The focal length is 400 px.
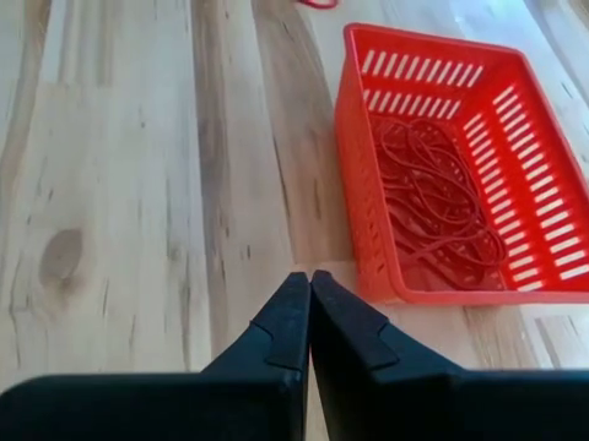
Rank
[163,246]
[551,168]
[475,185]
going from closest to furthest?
[163,246] → [551,168] → [475,185]

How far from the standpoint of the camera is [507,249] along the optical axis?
229 millimetres

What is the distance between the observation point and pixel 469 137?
0.265 meters

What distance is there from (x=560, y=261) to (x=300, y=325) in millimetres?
184

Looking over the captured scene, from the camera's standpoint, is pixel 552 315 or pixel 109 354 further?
pixel 552 315

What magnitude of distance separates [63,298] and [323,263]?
0.123 m

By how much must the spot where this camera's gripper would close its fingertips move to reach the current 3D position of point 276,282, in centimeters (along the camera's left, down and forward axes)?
(1.4, 1.2, 8.8)

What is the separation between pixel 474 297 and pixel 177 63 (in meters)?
0.213

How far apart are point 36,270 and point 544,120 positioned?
10.44 inches

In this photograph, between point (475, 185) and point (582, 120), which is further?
point (582, 120)

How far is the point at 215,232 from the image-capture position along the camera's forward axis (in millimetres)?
202

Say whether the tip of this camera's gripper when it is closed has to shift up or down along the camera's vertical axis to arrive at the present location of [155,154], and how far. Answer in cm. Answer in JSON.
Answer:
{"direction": "up", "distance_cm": 5.4}

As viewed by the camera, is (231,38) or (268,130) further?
(231,38)

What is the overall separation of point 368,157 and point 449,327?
0.331ft

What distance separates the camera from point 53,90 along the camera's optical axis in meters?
0.216

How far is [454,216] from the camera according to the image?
0.770 ft

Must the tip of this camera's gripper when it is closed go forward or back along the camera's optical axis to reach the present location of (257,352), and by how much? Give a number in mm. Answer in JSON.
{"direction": "back", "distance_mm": 47}

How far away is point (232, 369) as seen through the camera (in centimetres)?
5.7

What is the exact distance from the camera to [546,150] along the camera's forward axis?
216 mm

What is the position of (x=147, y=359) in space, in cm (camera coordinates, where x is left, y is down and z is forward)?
(6.3, 6.0, 16.7)

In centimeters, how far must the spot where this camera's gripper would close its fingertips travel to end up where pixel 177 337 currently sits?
9.3

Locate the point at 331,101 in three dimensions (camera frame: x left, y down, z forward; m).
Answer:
(-0.024, -0.079, 0.264)

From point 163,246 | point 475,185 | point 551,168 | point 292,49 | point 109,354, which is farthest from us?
point 292,49

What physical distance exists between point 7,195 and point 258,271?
126 millimetres

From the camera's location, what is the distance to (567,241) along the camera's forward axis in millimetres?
200

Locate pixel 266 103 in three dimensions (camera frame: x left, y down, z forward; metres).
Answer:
(0.018, -0.074, 0.250)

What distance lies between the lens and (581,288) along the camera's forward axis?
0.622ft
